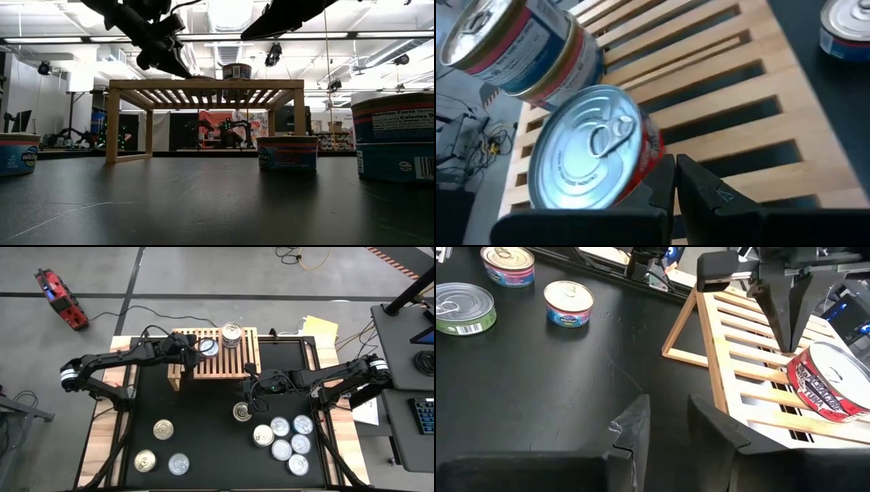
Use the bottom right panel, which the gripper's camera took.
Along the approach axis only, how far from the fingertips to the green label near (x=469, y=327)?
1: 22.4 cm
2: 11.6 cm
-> 1: 22.4 cm
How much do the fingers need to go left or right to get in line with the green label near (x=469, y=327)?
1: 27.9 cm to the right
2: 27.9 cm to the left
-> 2: 27.9 cm to the left
